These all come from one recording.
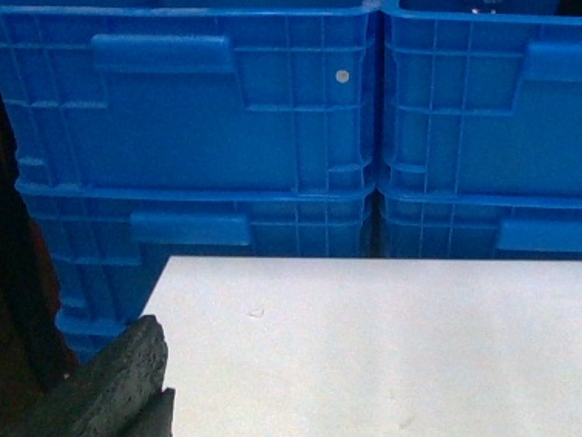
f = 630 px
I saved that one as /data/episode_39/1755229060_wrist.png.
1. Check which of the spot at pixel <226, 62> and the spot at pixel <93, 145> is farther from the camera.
The spot at pixel <93, 145>.
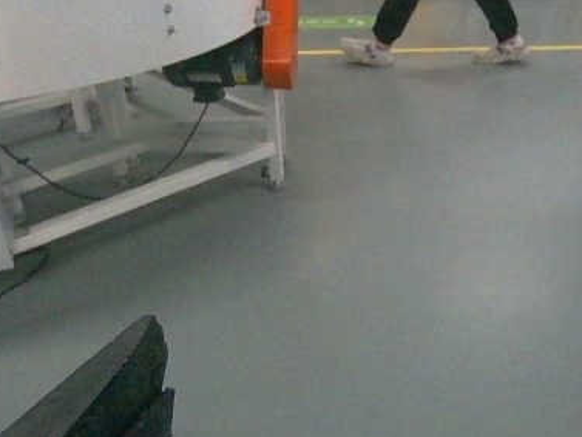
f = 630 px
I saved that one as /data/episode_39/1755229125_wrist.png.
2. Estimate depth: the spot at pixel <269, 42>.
175.8 centimeters.
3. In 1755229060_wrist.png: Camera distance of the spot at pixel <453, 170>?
50.4 centimeters.
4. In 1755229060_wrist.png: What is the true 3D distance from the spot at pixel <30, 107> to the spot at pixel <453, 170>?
34.0 centimeters.
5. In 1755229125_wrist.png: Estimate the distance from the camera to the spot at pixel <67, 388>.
8.8 centimeters.
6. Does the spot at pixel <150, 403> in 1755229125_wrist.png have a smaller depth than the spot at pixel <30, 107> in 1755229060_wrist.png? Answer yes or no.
Yes.
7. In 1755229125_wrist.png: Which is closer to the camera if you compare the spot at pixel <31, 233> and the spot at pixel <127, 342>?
The spot at pixel <127, 342>.
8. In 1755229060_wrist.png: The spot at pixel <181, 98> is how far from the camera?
49.0 centimeters.
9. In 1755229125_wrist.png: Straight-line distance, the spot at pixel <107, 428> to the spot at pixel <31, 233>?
172.0 centimeters.
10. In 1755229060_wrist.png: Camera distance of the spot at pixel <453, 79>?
46.1 centimeters.
